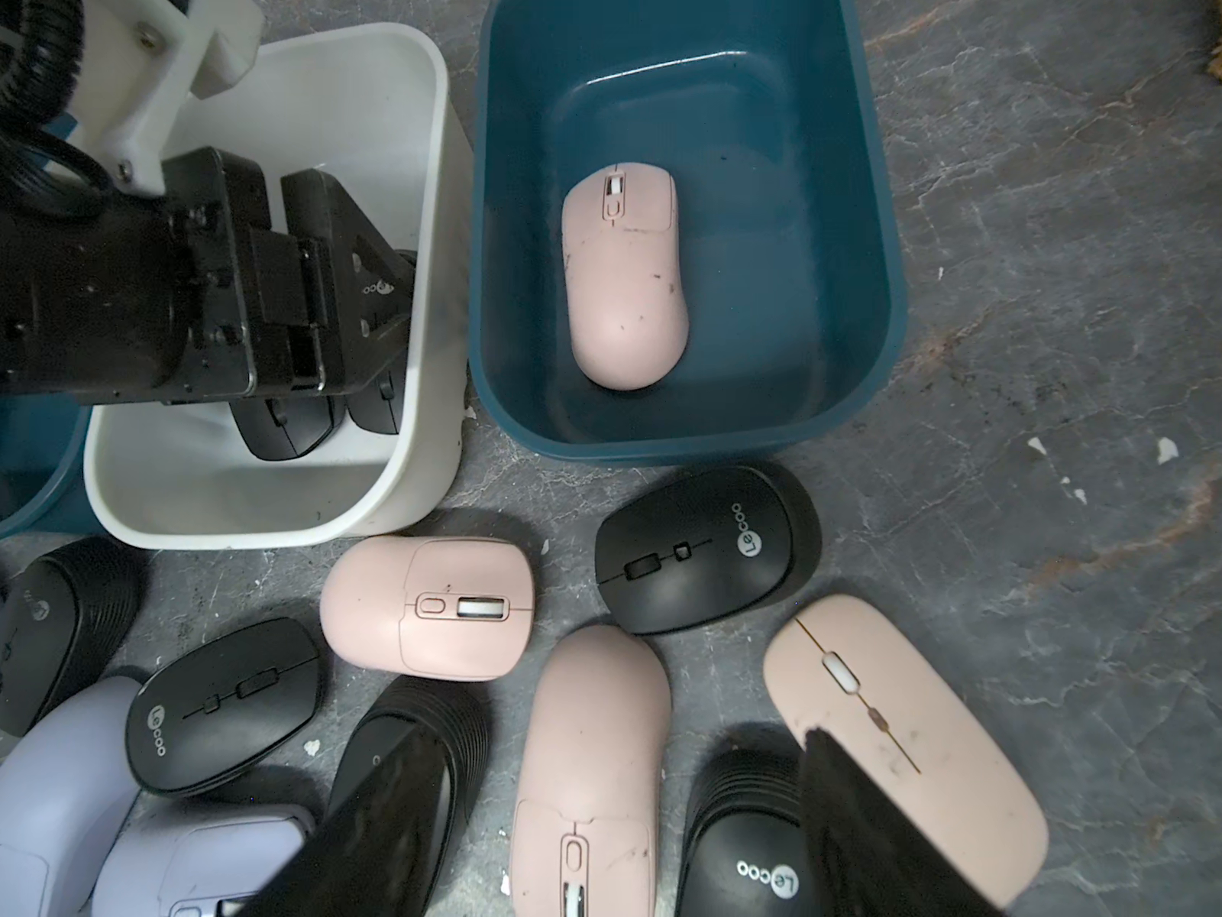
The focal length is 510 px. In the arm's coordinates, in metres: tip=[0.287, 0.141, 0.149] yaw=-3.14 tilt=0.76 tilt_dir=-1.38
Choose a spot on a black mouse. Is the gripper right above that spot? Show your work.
Black mouse: pixel (710, 545)
Spot straight below the gripper: (683, 673)
Offset right in the picture ≈ 0.014 m
Offset up in the picture ≈ 0.049 m
Picture right, in the arm's axes = (cos(yaw), sin(yaw)) = (cos(-3.14), sin(-3.14)) = (-1.000, -0.002)
Picture up, in the arm's axes = (-sin(yaw), cos(yaw)) = (0.002, -1.000)
Move = offset right × picture right + offset up × picture up = 0.014 × (-1.000, -0.002) + 0.049 × (0.002, -1.000) = (-0.014, -0.049) m
Goal = tip + move = (0.287, 0.141) + (-0.014, -0.049) = (0.273, 0.092) m
Length of the move = √((-0.014)² + (-0.049)²) = 0.051 m
Lined up (within 0.02 m)? 0.051 ≥ 0.02, so no
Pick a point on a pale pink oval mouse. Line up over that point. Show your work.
Pale pink oval mouse: pixel (425, 603)
Spot straight below the gripper: (683, 673)
Offset right in the picture ≈ -0.106 m
Offset up in the picture ≈ 0.027 m
Picture right, in the arm's axes = (cos(yaw), sin(yaw)) = (cos(-3.14), sin(-3.14)) = (-1.000, -0.002)
Picture up, in the arm's axes = (-sin(yaw), cos(yaw)) = (0.002, -1.000)
Move = offset right × picture right + offset up × picture up = -0.106 × (-1.000, -0.002) + 0.027 × (0.002, -1.000) = (0.106, -0.027) m
Goal = tip + move = (0.287, 0.141) + (0.106, -0.027) = (0.393, 0.114) m
Length of the move = √(0.106² + (-0.027)²) = 0.109 m
Already lined up (within 0.02 m)? 0.109 ≥ 0.02, so no
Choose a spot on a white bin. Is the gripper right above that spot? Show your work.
White bin: pixel (339, 103)
Spot straight below the gripper: (683, 673)
Offset right in the picture ≈ -0.184 m
Offset up in the picture ≈ 0.281 m
Picture right, in the arm's axes = (cos(yaw), sin(yaw)) = (cos(-3.14), sin(-3.14)) = (-1.000, -0.002)
Picture up, in the arm's axes = (-sin(yaw), cos(yaw)) = (0.002, -1.000)
Move = offset right × picture right + offset up × picture up = -0.184 × (-1.000, -0.002) + 0.281 × (0.002, -1.000) = (0.185, -0.281) m
Goal = tip + move = (0.287, 0.141) + (0.185, -0.281) = (0.472, -0.140) m
Length of the move = √(0.185² + (-0.281)²) = 0.336 m
Lined up (within 0.02 m)? 0.336 ≥ 0.02, so no
